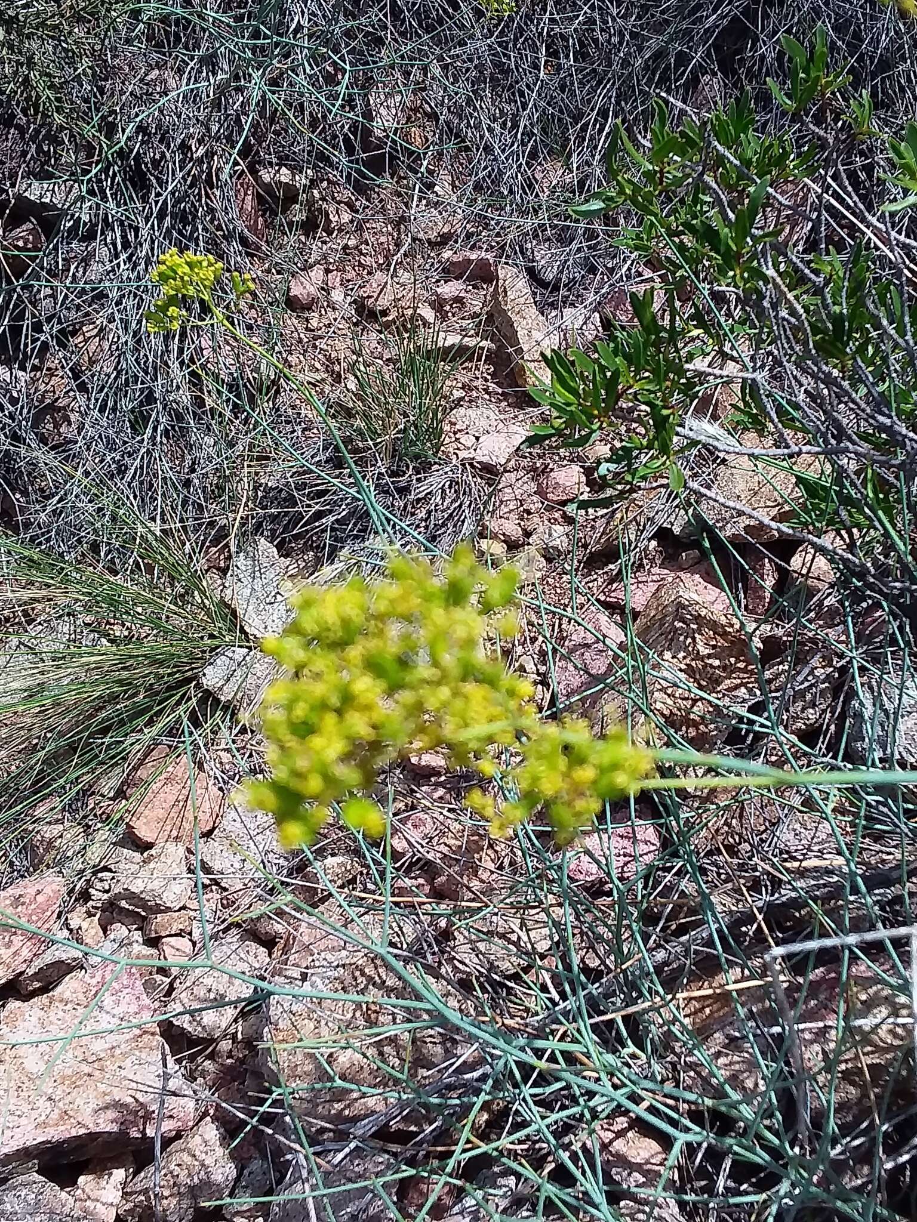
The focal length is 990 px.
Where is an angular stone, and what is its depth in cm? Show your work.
Location: (348, 1030)
Edge pixels: (299, 945), (412, 1106)
Span in pixels = √((412 - 299)² + (1106 - 945)²) = 197 px
Physical span ≈ 11.3 cm
Depth = focal length × physical span / span in pixels = 990 × 11.3 / 197 = 56.8 cm
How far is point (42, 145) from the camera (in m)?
0.897
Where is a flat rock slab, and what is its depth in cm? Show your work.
Location: (172, 801)
Edge pixels: (154, 748), (187, 845)
Span in pixels = √((187 - 154)² + (845 - 748)²) = 102 px
Physical span ≈ 7.4 cm
Depth = focal length × physical span / span in pixels = 990 × 7.4 / 102 = 71.8 cm
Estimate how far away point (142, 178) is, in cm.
91.2
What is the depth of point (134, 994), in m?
0.642
